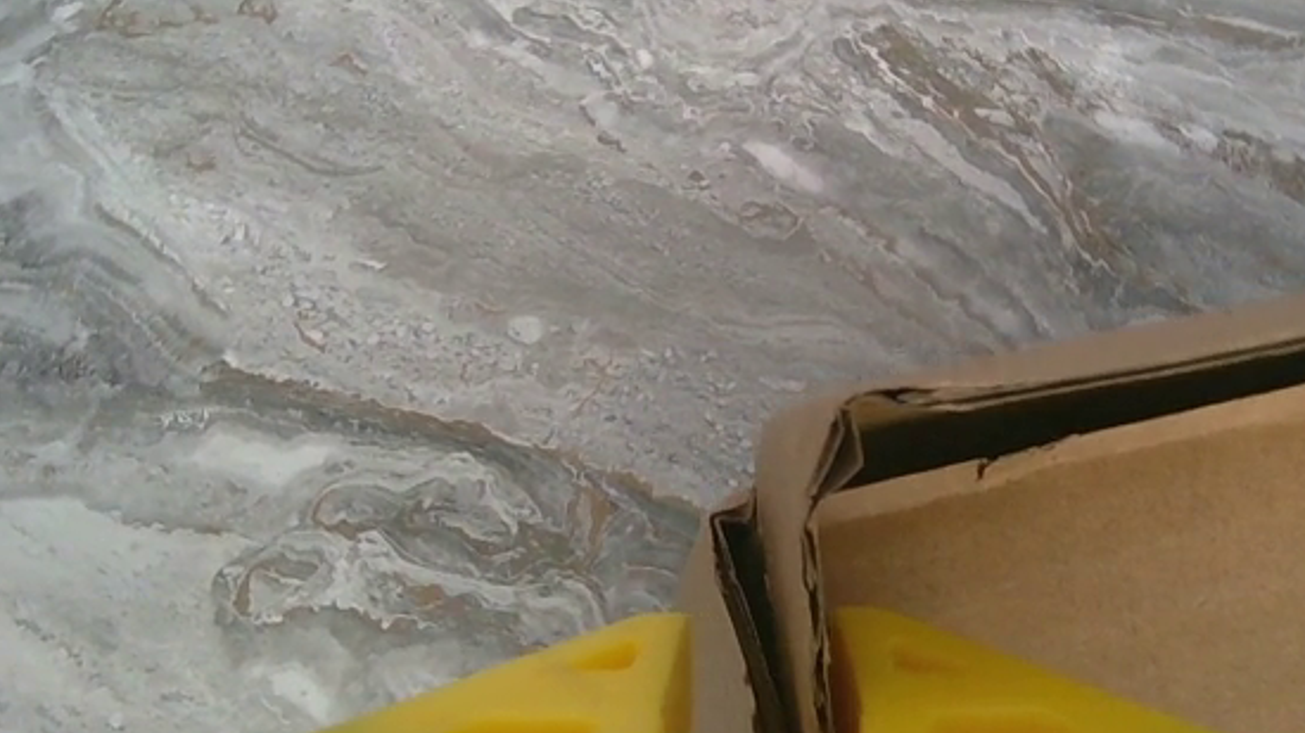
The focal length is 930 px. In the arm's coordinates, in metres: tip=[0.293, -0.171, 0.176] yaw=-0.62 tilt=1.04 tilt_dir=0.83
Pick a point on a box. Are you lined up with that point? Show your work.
Box: pixel (1225, 515)
Going straight down, the gripper lands at: (762, 664)
Offset right in the image ~ 0.060 m
Offset up in the image ~ 0.021 m
Image right, in the arm's axes = (cos(yaw), sin(yaw)) = (cos(-0.62), sin(-0.62)) = (0.814, -0.581)
Image up, in the arm's axes = (-sin(yaw), cos(yaw)) = (0.581, 0.814)
Move = offset right * image right + offset up * image up = 0.060 * (0.814, -0.581) + 0.021 * (0.581, 0.814) = (0.061, -0.018) m
New position = tip + move = (0.293, -0.171) + (0.061, -0.018) = (0.354, -0.189) m
Length of the move = sqrt(0.061**2 + (-0.018)**2) = 0.064 m
Lined up (within 0.02 m)? 0.064 >= 0.02, so no
